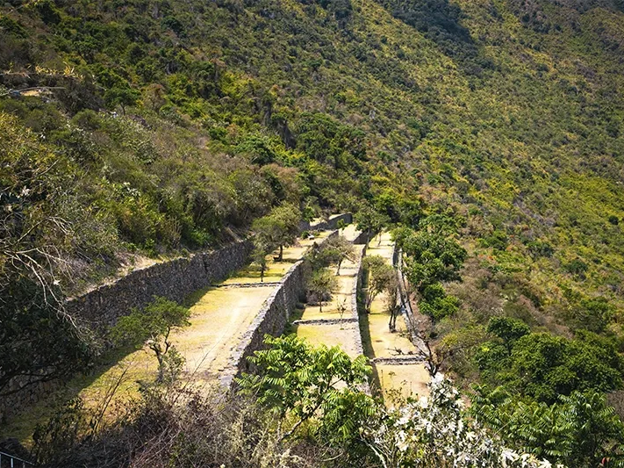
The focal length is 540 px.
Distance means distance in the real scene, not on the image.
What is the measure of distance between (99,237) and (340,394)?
16.4 ft

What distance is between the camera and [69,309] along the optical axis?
11909 millimetres

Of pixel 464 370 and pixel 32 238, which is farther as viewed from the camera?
pixel 464 370

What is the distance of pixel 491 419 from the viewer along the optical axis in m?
9.29

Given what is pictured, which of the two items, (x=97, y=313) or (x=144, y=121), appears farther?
(x=144, y=121)

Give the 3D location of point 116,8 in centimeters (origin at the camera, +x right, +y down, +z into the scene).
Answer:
(-2334, -2691, 6497)

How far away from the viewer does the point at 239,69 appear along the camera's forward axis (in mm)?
71353

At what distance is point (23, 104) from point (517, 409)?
2087 centimetres

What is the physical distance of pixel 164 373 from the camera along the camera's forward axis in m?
9.97

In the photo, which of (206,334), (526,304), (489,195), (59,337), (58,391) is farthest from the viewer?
(489,195)

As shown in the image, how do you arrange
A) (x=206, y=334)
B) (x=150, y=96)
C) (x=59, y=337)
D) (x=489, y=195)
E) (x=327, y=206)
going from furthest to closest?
(x=489, y=195) → (x=327, y=206) → (x=150, y=96) → (x=206, y=334) → (x=59, y=337)

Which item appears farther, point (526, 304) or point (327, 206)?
point (327, 206)

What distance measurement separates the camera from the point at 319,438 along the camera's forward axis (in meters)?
8.88

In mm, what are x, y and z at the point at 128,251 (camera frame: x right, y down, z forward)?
(-6348, 607, 18848)

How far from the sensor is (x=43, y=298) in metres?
7.99

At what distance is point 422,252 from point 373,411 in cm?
3301

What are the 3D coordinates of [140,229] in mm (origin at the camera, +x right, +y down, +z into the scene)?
(-6452, -166, 20522)

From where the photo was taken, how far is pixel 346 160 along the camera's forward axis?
220ft

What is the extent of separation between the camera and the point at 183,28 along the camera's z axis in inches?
2828

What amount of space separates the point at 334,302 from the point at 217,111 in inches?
1401

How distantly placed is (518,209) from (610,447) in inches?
2738

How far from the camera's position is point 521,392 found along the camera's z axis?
19570 mm

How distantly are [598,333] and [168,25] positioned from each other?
60.8 meters
